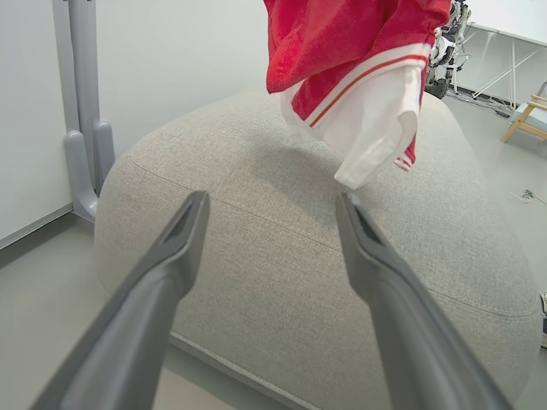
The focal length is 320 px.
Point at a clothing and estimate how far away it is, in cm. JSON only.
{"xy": [358, 12], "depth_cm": 26.0}
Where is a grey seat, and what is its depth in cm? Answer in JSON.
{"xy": [272, 317], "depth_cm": 33.6}
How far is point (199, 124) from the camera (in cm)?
44.9
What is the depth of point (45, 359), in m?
0.462
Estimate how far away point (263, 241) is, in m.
0.329
